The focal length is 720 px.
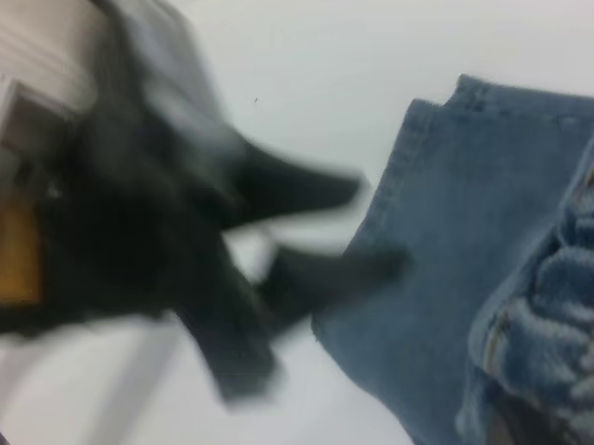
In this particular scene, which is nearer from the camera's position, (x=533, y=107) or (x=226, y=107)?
(x=533, y=107)

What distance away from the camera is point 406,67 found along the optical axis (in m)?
0.55

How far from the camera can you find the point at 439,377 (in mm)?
417

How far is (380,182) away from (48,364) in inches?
18.40

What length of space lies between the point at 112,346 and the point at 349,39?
14.59 inches

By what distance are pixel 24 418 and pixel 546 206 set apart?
0.62 meters

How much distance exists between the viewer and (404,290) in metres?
0.46

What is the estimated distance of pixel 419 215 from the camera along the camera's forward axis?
471mm

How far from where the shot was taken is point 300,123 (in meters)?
0.62

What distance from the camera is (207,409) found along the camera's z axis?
57.4 centimetres

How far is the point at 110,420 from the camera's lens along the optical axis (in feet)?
2.20

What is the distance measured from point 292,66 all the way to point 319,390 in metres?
0.30

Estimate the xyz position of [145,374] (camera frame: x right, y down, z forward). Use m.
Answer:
(-0.138, 0.139, 0.654)

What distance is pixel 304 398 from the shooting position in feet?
1.64

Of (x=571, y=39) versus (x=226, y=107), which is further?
(x=226, y=107)

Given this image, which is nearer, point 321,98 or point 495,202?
point 495,202

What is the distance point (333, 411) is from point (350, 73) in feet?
0.90

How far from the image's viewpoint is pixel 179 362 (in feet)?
2.04

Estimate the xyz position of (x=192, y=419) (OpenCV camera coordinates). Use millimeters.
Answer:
(-85, 161, 584)

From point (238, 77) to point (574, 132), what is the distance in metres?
0.37

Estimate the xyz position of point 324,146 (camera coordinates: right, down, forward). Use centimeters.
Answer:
(2.2, -6.1, 58.5)
